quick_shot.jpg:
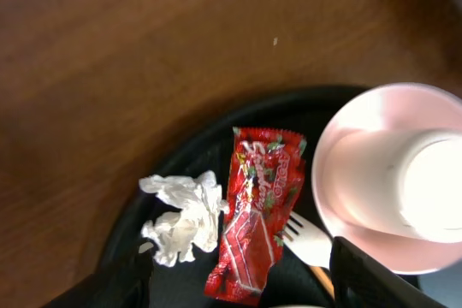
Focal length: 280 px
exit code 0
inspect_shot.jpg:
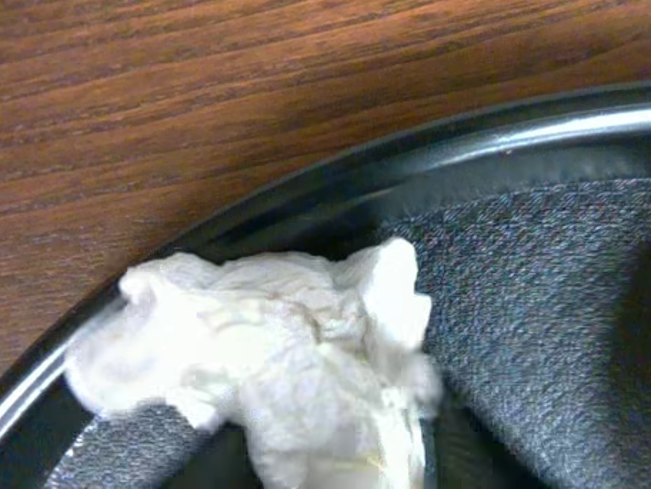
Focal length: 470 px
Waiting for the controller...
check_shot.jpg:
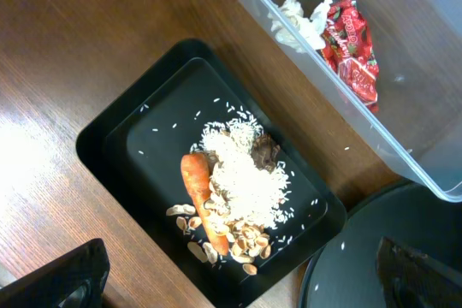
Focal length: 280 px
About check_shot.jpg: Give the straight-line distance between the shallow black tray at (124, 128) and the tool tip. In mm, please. It measures 285 mm.
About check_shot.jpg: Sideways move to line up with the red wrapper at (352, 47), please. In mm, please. Close to 122 mm right.
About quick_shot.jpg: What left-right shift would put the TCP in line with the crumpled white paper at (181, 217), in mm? It's 45 mm left.
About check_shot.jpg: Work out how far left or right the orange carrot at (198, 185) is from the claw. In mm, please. My estimate is 52 mm left.
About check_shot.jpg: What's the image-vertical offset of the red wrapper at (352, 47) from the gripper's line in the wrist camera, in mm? Jog 44 mm up.
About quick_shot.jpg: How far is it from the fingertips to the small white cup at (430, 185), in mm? Approximately 116 mm.
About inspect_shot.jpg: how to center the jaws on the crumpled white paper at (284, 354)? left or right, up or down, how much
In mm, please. Shift 11 mm left and 19 mm up.
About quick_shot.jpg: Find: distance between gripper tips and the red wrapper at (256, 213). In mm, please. 123 mm.
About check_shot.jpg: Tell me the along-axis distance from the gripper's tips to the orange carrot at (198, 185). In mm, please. 200 mm from the fingertips.
